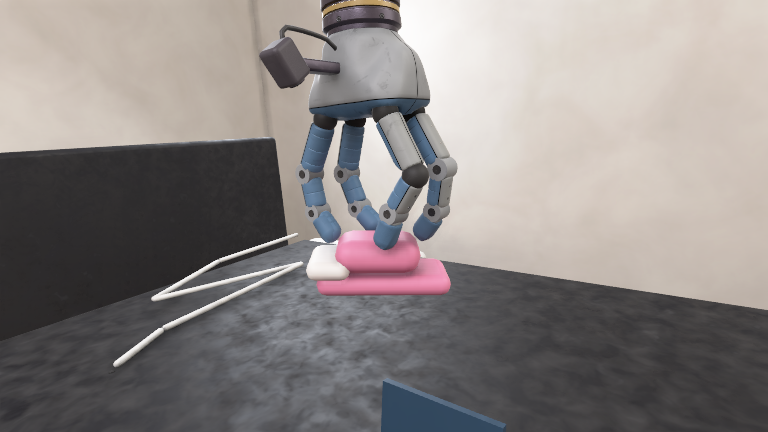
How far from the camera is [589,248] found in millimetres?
1670

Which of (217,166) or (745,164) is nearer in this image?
(745,164)

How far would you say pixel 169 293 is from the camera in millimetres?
1038

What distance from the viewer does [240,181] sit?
1.748m

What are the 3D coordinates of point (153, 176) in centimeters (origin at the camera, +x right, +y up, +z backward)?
(-85.5, 14.7, -145.7)

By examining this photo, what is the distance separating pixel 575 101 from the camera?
1588mm

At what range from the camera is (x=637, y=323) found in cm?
78.6

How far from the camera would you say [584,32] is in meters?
1.521

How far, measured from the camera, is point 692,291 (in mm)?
1485

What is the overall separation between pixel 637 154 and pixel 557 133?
0.304 m

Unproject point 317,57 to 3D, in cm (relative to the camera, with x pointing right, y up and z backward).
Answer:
(-39.9, 95.2, -235.7)

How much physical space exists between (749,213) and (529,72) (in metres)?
0.931

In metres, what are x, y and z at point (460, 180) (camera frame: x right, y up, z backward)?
(0.382, 0.177, -1.963)

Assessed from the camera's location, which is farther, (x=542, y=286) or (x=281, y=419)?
(x=542, y=286)

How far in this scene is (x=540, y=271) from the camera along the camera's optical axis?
5.957 ft

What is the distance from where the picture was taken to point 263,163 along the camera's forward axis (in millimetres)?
1838

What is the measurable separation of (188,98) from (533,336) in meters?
2.306

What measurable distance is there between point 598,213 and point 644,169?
0.769 ft

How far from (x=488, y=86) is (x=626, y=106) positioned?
0.561 meters

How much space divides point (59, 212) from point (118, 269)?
0.859ft

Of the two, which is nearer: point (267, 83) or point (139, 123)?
point (139, 123)

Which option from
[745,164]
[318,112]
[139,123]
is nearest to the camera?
[318,112]

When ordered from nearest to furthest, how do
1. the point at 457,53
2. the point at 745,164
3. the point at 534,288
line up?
the point at 534,288
the point at 745,164
the point at 457,53
